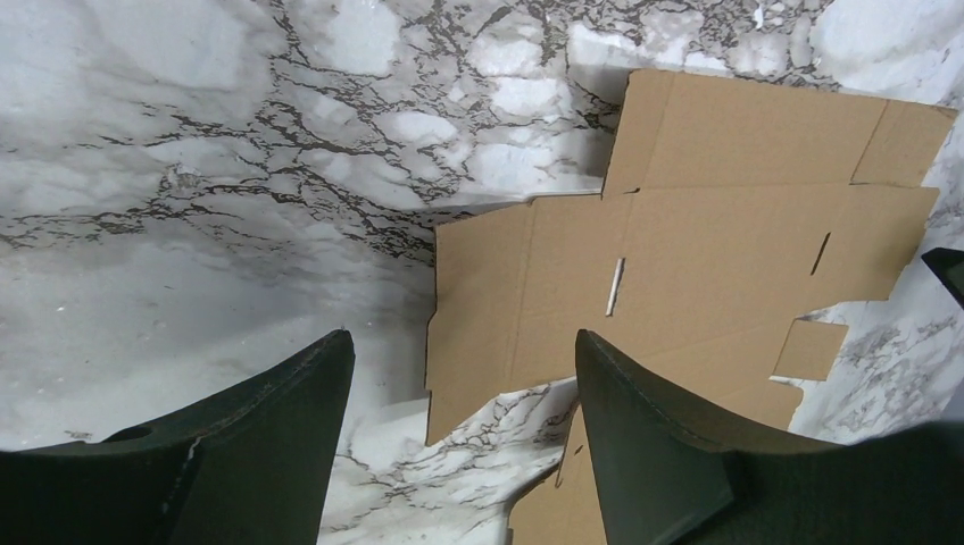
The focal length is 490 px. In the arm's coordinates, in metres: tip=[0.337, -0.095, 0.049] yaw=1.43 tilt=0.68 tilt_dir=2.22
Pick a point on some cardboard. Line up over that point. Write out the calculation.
Cardboard: at (705, 227)
Going straight down, the gripper lands at: (415, 295)
Gap right in the image ≈ 0.152 m
Gap up in the image ≈ 0.003 m
Image right, in the arm's axes = (cos(yaw), sin(yaw)) = (cos(1.43), sin(1.43)) = (0.140, 0.990)
Image up, in the arm's axes = (-sin(yaw), cos(yaw)) = (-0.990, 0.140)
Move = gap right · image right + gap up · image up = 0.152 · (0.140, 0.990) + 0.003 · (-0.990, 0.140) = (0.018, 0.151) m
Target = tip + move = (0.337, -0.095) + (0.018, 0.151) = (0.355, 0.056) m
Distance to move = √(0.018² + 0.151²) = 0.152 m
Lined up before the move (within 0.02 m)? 0.152 ≥ 0.02, so no
